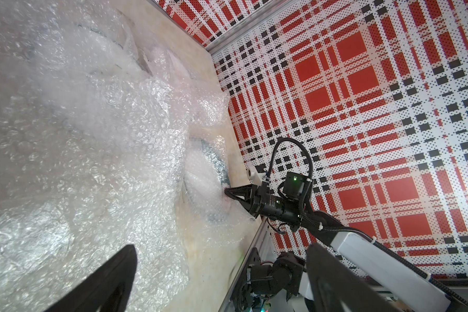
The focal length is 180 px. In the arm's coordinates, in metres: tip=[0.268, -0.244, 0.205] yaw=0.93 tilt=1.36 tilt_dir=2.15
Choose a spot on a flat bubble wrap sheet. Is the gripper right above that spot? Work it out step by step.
Flat bubble wrap sheet: at (76, 134)
Where the gripper would land: (57, 279)
Gap right in the image ~ -0.056 m (measured in the arm's xy plane; from this camera angle, the point appears right of the landing spot)
Gap up in the image ~ 0.138 m
Image right, in the arm's axes = (cos(yaw), sin(yaw)) = (cos(0.93), sin(0.93)) = (0.598, 0.802)
Image up, in the arm's axes = (-sin(yaw), cos(yaw)) = (-0.802, 0.598)
Move = gap right * image right + gap up * image up = -0.056 * (0.598, 0.802) + 0.138 * (-0.802, 0.598) = (-0.144, 0.038) m
New position = tip + move = (0.268, -0.244) + (-0.144, 0.038) = (0.124, -0.206) m
Distance to move = sqrt((-0.144)**2 + 0.038**2) = 0.149 m
Lined up (within 0.02 m)? 0.149 >= 0.02, so no
